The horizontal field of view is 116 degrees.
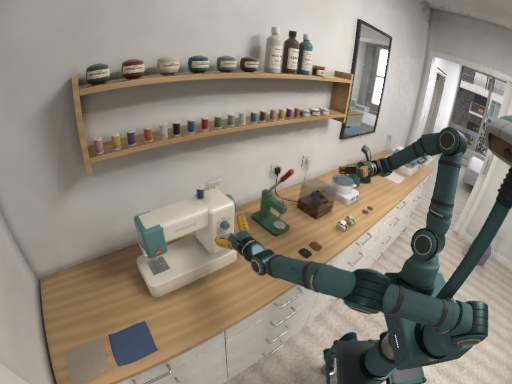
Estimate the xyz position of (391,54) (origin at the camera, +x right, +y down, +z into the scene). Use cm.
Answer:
(121.1, -122.9, 180.9)

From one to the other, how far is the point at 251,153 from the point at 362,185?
0.929m

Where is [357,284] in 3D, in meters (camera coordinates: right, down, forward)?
(0.223, 0.203, 0.500)

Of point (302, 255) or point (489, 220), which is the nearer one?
point (489, 220)

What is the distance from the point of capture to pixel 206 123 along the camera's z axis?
92.6cm

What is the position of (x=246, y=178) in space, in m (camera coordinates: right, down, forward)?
(-0.051, -0.073, 1.361)

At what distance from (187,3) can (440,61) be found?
4145mm

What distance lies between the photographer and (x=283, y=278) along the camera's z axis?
0.666 meters

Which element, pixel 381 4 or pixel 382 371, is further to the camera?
pixel 381 4

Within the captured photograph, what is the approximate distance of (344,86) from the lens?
1411mm

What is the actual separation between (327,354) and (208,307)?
783mm

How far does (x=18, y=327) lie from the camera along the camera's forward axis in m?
0.440

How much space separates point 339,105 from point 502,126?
3.802 ft

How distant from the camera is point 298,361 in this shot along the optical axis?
4.590ft

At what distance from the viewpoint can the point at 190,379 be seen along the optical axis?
0.877m

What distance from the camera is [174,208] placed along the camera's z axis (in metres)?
0.847

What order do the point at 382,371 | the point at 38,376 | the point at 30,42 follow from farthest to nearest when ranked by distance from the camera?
the point at 382,371 > the point at 30,42 > the point at 38,376

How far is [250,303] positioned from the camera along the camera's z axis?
34.05 inches

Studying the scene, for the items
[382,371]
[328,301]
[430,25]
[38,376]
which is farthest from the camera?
[430,25]

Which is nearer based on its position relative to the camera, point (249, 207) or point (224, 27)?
point (224, 27)

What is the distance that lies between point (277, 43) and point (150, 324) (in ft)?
3.905

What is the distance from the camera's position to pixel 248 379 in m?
1.275

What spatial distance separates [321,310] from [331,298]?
11.2 centimetres
